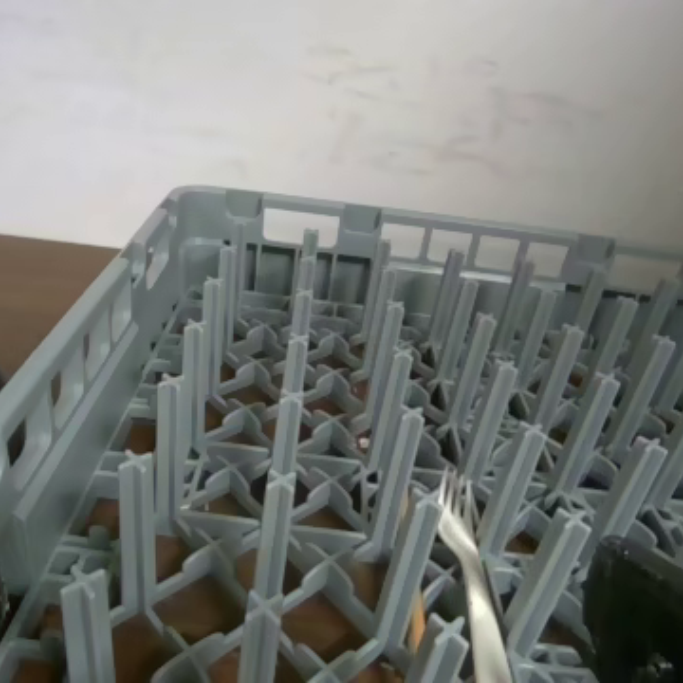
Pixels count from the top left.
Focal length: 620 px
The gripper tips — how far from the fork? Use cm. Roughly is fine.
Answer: 23 cm.
